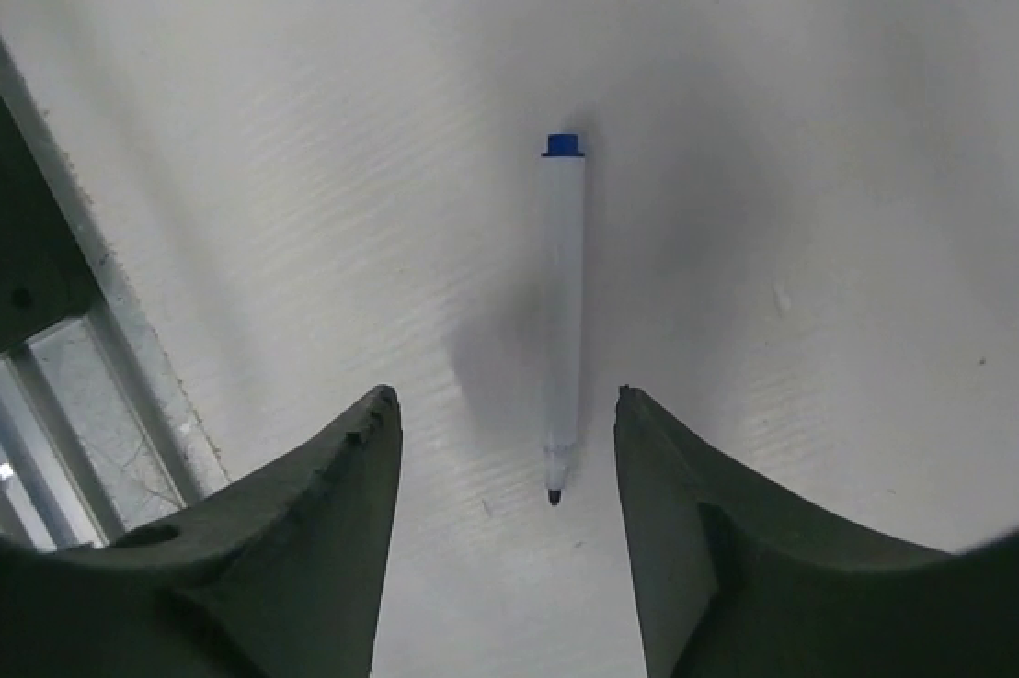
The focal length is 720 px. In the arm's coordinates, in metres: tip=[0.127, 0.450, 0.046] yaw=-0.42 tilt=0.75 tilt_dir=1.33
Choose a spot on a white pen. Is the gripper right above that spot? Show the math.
White pen: at (563, 160)
Where the gripper would land: (527, 375)
Error right in the picture ≈ 0.009 m
Error up in the picture ≈ 0.051 m
Picture right, in the arm's axes = (cos(yaw), sin(yaw)) = (cos(-0.42), sin(-0.42)) = (0.913, -0.408)
Picture up, in the arm's axes = (-sin(yaw), cos(yaw)) = (0.408, 0.913)
Move = error right * picture right + error up * picture up = 0.009 * (0.913, -0.408) + 0.051 * (0.408, 0.913) = (0.029, 0.043) m
Goal = tip + move = (0.127, 0.450) + (0.029, 0.043) = (0.156, 0.493) m
Length of the move = sqrt(0.029^2 + 0.043^2) = 0.052 m
Lined up (within 0.02 m)? 0.052 >= 0.02, so no
